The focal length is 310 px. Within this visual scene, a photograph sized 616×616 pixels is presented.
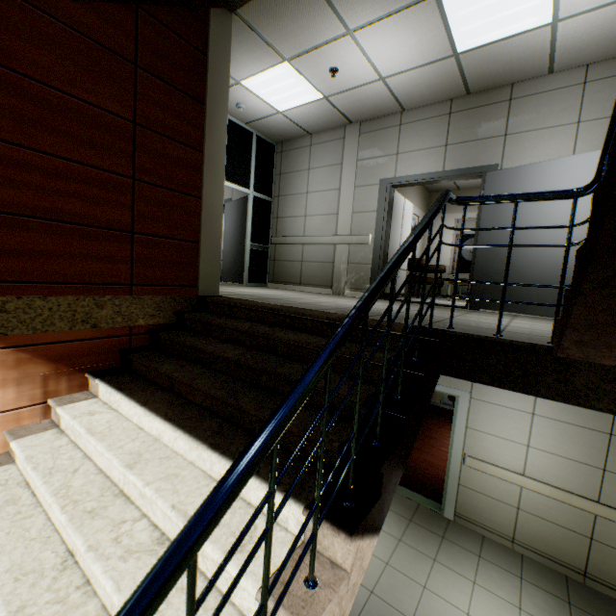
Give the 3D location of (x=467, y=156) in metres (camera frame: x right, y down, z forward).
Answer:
(2.49, -2.37, 4.82)

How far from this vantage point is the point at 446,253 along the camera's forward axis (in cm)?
968

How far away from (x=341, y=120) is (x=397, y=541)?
7169 millimetres

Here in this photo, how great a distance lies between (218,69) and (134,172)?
1.62 m

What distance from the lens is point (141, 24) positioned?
2812 millimetres

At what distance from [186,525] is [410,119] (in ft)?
20.6

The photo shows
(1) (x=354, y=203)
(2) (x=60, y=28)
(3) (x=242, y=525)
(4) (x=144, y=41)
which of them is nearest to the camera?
(3) (x=242, y=525)

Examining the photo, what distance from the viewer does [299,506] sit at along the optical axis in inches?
53.9

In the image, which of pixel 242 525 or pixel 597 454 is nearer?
pixel 242 525

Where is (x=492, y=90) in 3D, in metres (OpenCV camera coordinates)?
(2.75, -3.23, 4.59)

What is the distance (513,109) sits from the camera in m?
4.45

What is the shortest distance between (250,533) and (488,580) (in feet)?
15.0

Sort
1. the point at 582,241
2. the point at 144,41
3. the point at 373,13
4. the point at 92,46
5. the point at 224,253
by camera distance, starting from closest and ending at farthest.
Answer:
the point at 582,241, the point at 92,46, the point at 144,41, the point at 373,13, the point at 224,253

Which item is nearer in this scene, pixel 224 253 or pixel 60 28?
pixel 60 28

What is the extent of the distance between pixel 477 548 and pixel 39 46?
7502 mm

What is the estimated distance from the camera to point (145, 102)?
115 inches

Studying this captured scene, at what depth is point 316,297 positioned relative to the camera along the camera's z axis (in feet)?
15.7

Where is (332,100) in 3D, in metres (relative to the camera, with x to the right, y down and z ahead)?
(0.41, -3.49, 5.19)

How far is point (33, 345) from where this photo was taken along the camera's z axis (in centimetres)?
246

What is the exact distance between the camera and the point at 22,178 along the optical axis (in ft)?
7.54

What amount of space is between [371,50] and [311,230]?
3182mm

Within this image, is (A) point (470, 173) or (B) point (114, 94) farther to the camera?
(A) point (470, 173)

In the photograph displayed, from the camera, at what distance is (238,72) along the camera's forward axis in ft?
15.3
